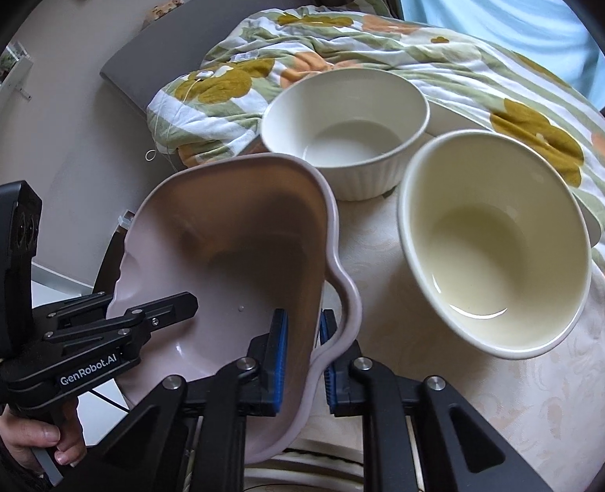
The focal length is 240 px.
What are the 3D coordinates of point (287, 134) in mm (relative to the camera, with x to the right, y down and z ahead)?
(-11, -84, 167)

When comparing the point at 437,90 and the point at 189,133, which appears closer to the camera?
the point at 437,90

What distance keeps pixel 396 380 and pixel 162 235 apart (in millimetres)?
168

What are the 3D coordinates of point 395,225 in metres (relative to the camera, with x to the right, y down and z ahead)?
(0.060, -0.013, 0.146)

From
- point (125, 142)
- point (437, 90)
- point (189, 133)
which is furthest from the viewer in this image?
point (125, 142)

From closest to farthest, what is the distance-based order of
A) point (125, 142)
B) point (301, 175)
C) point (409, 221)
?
point (409, 221) < point (301, 175) < point (125, 142)

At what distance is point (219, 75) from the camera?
0.541 metres

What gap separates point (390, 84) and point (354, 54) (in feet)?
1.952

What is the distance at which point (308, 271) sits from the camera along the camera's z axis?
0.147m

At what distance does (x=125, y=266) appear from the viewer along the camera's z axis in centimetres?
13.4

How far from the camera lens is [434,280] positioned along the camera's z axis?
0.413ft

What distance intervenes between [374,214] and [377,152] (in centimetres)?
5.4

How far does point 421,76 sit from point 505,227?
55.4 centimetres

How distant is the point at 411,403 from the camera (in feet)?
0.197

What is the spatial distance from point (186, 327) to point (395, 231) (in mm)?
160

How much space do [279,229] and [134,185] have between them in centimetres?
104.9

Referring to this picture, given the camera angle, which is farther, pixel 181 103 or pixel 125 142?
pixel 125 142

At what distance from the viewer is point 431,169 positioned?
10.0 centimetres

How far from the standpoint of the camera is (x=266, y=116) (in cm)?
14.7

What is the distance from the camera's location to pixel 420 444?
0.048 meters

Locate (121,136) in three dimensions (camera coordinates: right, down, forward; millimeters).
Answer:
(-728, -453, 697)

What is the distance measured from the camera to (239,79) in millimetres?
530
